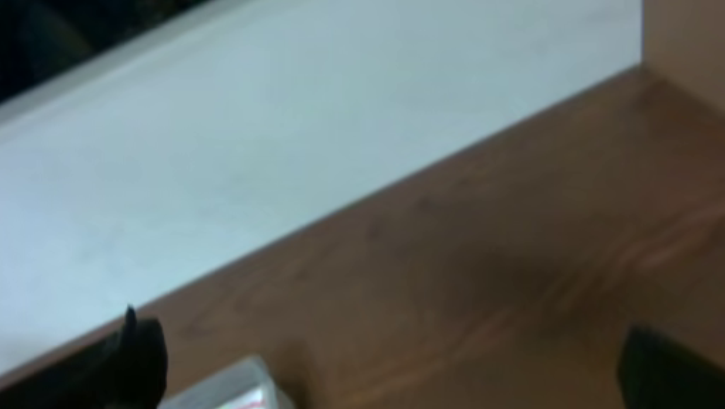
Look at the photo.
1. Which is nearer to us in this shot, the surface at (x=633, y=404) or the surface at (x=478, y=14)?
surface at (x=633, y=404)
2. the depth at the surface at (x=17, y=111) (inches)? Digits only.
24.0
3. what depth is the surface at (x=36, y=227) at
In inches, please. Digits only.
27.7
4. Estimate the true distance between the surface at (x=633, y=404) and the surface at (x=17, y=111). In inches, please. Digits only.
29.1
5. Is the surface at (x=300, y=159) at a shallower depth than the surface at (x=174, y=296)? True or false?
true
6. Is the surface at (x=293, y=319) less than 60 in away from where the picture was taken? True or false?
true
